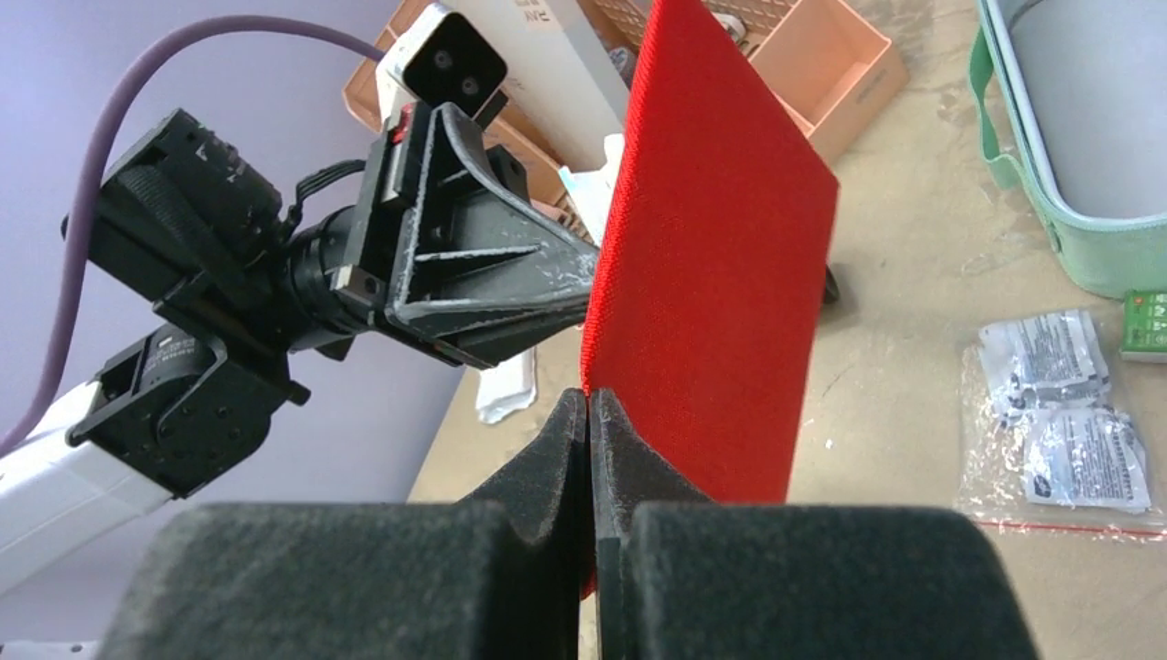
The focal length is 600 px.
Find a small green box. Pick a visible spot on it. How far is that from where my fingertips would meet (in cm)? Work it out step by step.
Where the fingertips would meet: pixel (588, 400), depth ≈ 15.0 cm
Small green box: pixel (1136, 326), depth ≈ 29.8 cm
Ahead = object depth − fingertip depth = 29.8 − 15.0 = 14.8 cm
Right of the fingertips ≈ 27.5 cm
Down from the fingertips ≈ -2.2 cm
Distance = √(ahead² + right² + down²) = √(14.8² + 27.5² + (-2.2)²) = 31.3 cm
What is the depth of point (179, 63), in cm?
54.8
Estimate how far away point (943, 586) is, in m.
0.032
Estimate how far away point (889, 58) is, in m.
0.453
